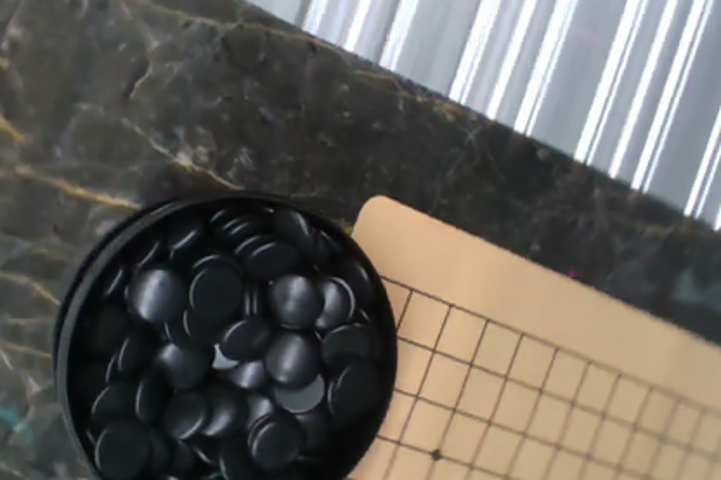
What is the depth value of the round black bowl at (78, 307)?
The depth is 11 inches.
